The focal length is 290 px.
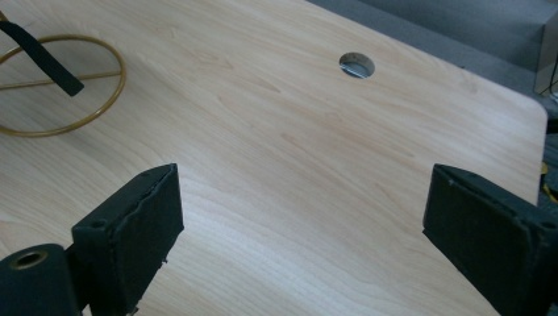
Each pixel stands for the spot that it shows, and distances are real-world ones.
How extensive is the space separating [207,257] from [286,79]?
23.4cm

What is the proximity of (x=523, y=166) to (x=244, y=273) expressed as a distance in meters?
0.343

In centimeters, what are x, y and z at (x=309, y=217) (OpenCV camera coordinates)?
(3.1, 6.0, 28.4)

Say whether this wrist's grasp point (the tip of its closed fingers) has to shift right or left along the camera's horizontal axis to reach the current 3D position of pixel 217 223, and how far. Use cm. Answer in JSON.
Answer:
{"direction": "left", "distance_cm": 6.7}

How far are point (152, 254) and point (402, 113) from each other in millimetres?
351

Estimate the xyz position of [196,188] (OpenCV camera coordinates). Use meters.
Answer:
(-0.082, 0.032, 0.288)

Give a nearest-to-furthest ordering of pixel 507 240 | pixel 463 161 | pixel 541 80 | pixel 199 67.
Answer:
1. pixel 507 240
2. pixel 463 161
3. pixel 199 67
4. pixel 541 80

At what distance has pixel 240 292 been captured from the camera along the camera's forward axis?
9.69 inches

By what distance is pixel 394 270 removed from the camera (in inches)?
10.48

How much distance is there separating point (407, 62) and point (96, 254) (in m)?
0.440

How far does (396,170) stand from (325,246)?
12.2 centimetres

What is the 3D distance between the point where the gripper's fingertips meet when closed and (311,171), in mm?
199

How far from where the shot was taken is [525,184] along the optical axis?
0.324m

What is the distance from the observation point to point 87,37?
37.3 cm

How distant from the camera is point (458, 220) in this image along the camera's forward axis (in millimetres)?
79

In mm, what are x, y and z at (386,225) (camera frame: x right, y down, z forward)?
(108, 68, 287)

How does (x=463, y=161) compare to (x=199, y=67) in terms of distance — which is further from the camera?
(x=199, y=67)

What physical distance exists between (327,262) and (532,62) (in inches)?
68.07

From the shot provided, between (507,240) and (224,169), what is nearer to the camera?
(507,240)

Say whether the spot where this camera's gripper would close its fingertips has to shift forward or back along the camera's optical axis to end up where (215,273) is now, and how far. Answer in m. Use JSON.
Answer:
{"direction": "forward", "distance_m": 0.140}

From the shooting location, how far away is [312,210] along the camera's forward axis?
11.35 inches

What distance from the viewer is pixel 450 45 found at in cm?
139.1

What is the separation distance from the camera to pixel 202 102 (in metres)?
0.342

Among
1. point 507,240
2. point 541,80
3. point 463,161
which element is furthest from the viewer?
point 541,80

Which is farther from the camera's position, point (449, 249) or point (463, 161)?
point (463, 161)

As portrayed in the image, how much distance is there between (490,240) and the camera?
0.069 meters

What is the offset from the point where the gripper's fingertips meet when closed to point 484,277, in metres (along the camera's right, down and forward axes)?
(0.043, 0.024, -0.041)
